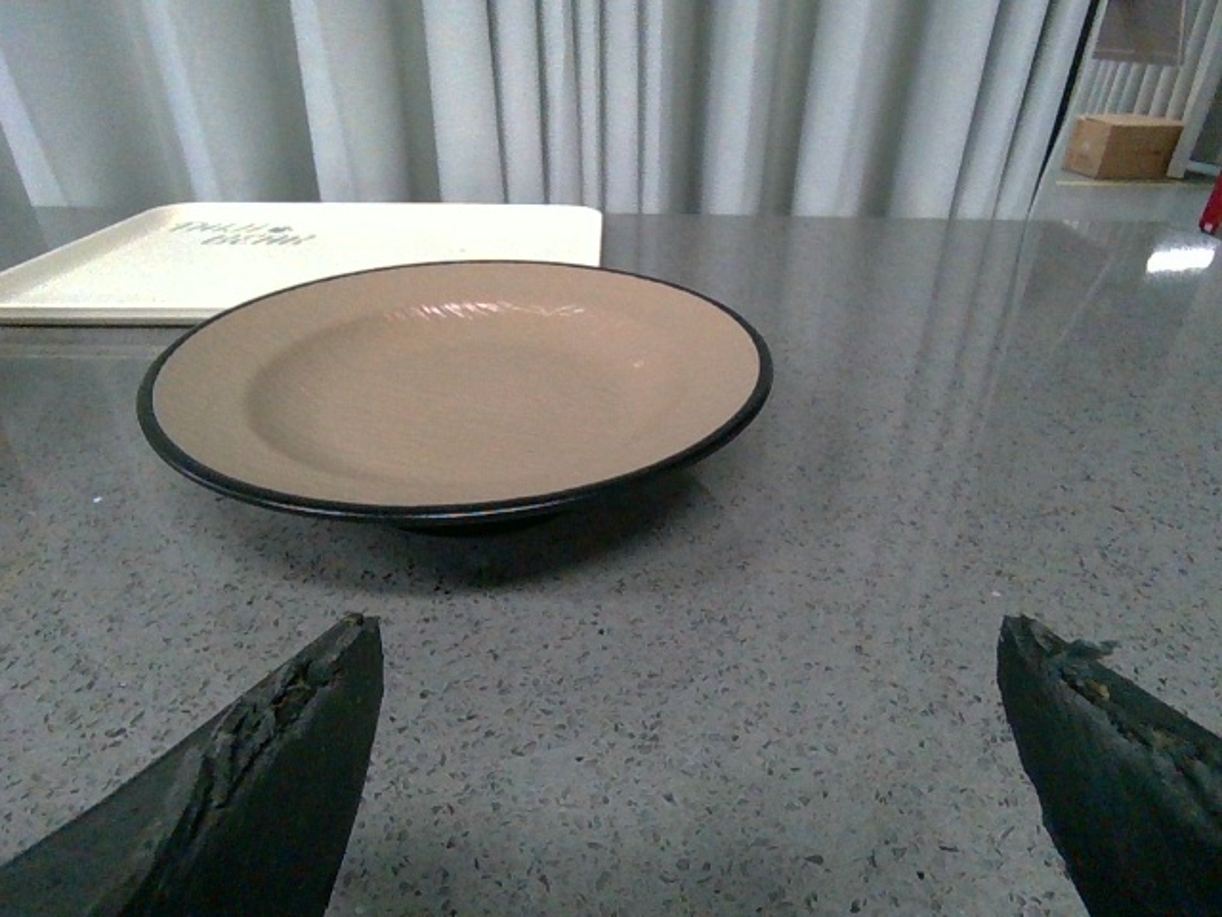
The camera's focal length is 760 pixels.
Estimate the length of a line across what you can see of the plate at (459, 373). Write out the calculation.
Physical span ≈ 20.4 cm
Edge pixels: (140, 397), (766, 397)
Apparent span = 766 − 140 = 626 px
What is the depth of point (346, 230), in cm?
62.5
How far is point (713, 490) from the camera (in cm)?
29.3
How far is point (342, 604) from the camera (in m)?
0.232
